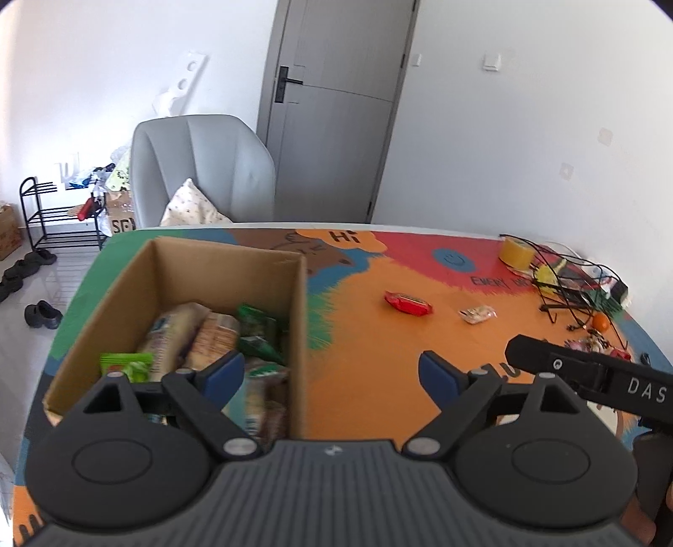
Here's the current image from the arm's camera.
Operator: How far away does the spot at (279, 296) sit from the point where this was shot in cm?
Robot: 30.9 cm
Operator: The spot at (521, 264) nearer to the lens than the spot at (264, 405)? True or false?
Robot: False
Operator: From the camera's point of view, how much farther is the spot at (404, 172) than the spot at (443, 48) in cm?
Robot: 50.7 cm
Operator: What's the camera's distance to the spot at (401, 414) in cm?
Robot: 28.0 cm
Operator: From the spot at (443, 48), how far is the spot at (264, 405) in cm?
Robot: 186.5 cm
